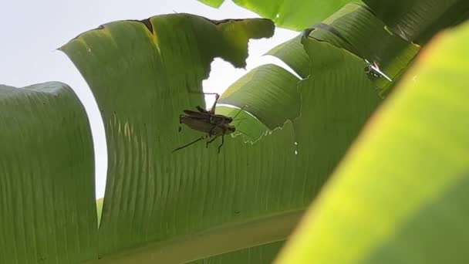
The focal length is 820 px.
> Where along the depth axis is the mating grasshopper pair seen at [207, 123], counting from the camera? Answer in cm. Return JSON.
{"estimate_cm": 91.6}
